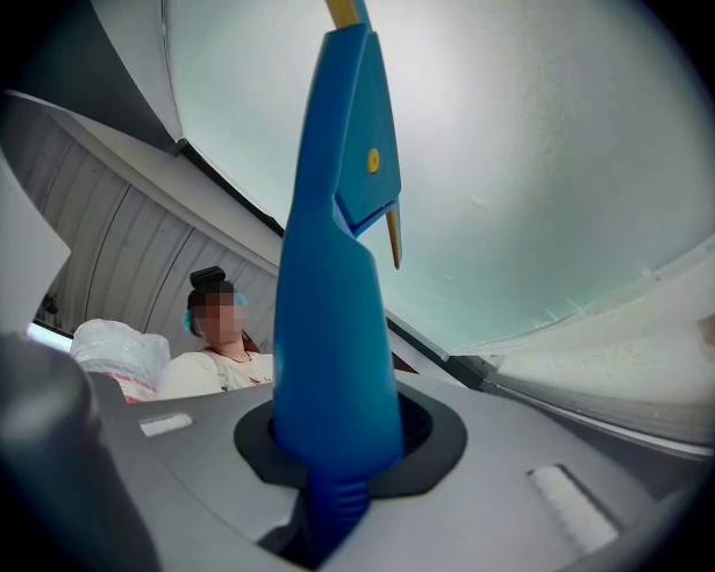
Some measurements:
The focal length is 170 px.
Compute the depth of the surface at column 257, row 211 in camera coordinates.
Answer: 1.41 m.
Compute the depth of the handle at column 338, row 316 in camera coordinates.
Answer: 0.05 m.
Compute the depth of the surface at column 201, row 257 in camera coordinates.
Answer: 1.43 m.
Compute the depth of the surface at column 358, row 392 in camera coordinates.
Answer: 0.05 m.
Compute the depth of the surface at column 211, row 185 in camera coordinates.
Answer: 1.00 m.
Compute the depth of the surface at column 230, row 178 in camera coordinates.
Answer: 0.67 m.
